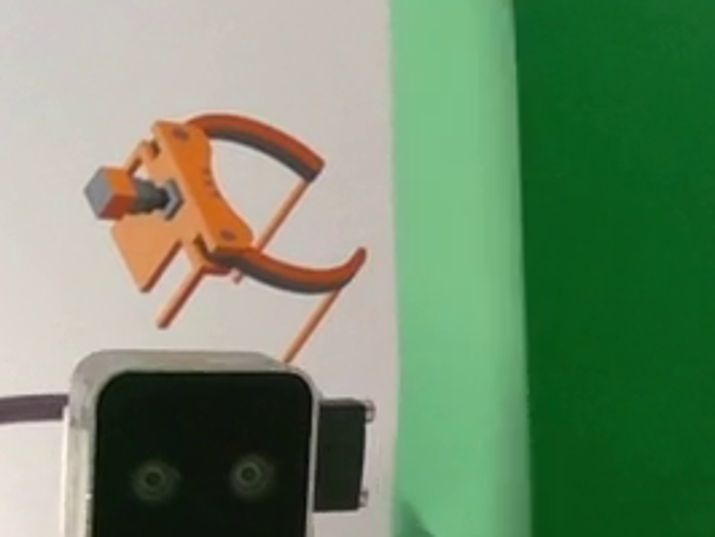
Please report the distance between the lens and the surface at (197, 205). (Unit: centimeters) That's 71.3 cm.
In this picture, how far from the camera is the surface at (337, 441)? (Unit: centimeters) 20.8 cm.
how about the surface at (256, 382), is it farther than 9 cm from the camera Yes.
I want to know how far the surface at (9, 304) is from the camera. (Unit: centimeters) About 70.1 cm from the camera.
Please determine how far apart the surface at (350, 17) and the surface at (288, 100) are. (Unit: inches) Looks like 2.7 in.
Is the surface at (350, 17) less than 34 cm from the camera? No.
